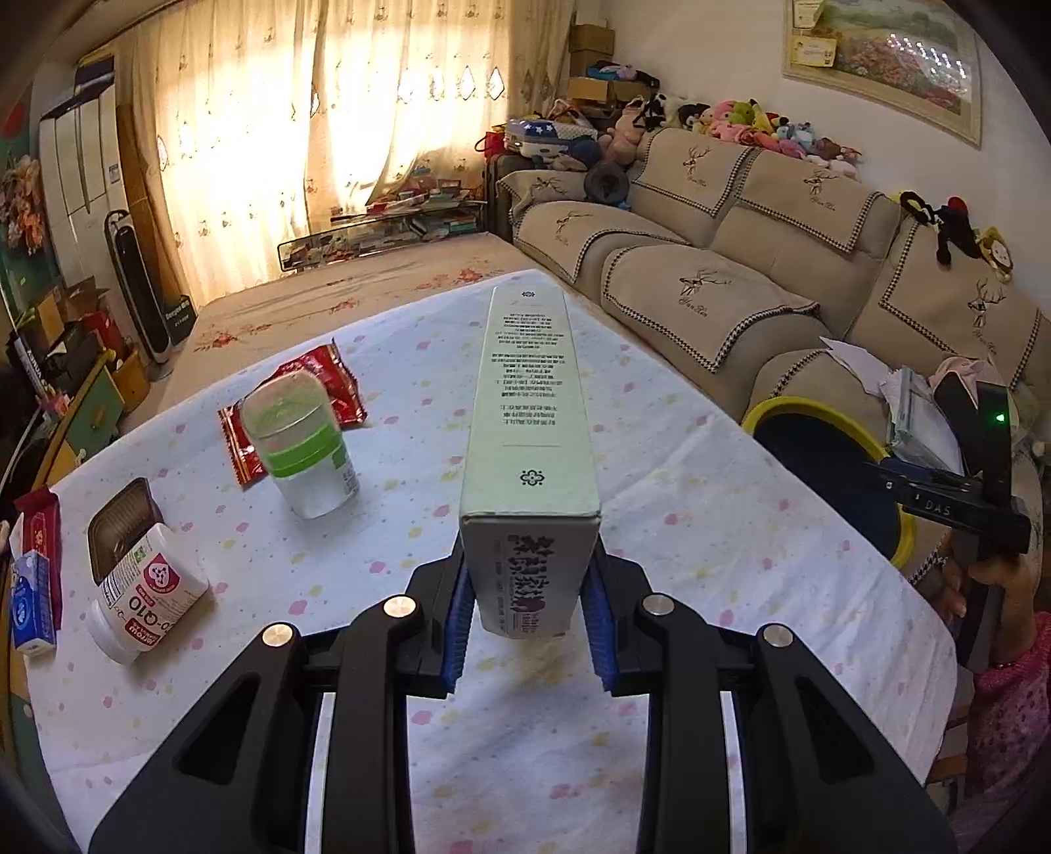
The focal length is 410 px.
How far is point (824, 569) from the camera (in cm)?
18.9
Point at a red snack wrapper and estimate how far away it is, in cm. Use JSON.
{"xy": [341, 385], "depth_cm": 26.6}
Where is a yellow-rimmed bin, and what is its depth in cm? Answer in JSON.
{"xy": [828, 421], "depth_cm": 37.3}
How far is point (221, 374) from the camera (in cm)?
118.8
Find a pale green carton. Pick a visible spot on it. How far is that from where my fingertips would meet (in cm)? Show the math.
Where the fingertips would meet: at (521, 538), depth ≈ 13.1 cm
Pale green carton: at (529, 408), depth ≈ 9.4 cm
Ahead = object depth − fingertip depth = 9.4 − 13.1 = -3.7 cm
Right of the fingertips ≈ 0.2 cm
Down from the fingertips ≈ -4.1 cm
Total distance = √(ahead² + right² + down²) = √((-3.7)² + 0.2² + (-4.1)²) = 5.5 cm
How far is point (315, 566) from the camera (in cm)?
18.7
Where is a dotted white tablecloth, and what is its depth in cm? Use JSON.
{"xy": [690, 526], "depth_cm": 21.5}
